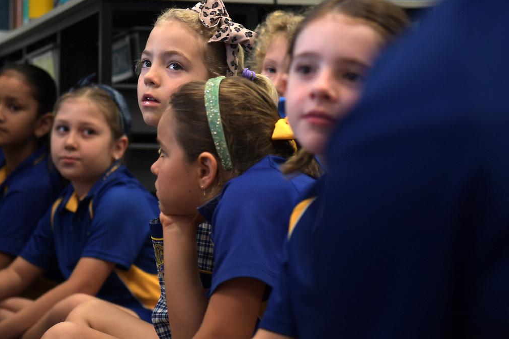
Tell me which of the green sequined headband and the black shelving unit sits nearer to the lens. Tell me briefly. Looks like the green sequined headband.
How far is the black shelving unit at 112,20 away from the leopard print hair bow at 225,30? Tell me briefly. Close to 0.63 m.
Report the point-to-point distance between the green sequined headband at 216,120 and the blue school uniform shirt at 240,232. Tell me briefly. 0.20 m or so.
